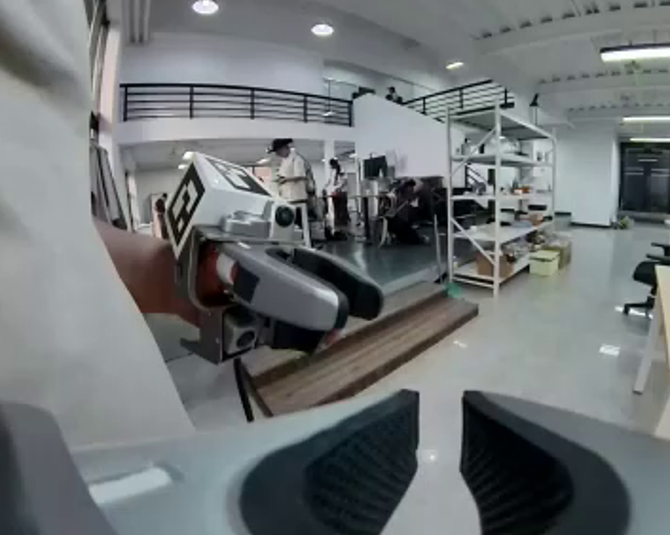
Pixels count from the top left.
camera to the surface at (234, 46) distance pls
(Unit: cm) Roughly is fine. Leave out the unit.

647

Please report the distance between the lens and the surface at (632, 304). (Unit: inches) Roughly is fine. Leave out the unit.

67

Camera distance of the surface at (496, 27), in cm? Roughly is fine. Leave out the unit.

222

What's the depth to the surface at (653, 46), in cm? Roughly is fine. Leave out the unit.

111

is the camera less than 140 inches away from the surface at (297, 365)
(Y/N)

Y.

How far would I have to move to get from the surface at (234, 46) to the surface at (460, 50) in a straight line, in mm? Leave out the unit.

6352

